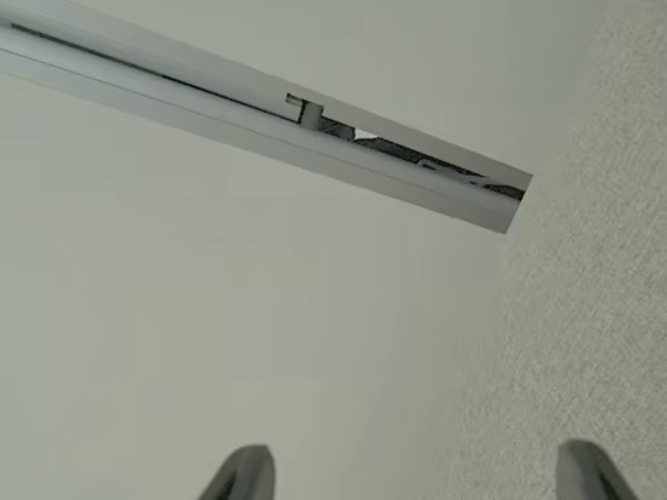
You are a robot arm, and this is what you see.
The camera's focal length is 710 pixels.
Question: At what distance from the camera does pixel (x=457, y=250) appear, in inches?
Answer: I'd say 29.6 in.

Question: How far is pixel (x=379, y=476) from me, looking through this camera, in inches?
Answer: That's 33.5 in.

Question: Can you tell if pixel (x=30, y=372) is closer to the camera than pixel (x=190, y=13)?
Answer: no

Question: I want to know how far pixel (x=220, y=39) is from the camera. Give it in inches.
Answer: The depth is 27.1 in.

Question: How long would a straight line from pixel (x=479, y=386) to pixel (x=30, y=372) be, in inches?
Answer: Around 23.0 in, point to point.

Question: What's the camera depth reading for pixel (x=479, y=386), in inches?
Answer: That's 14.9 in.

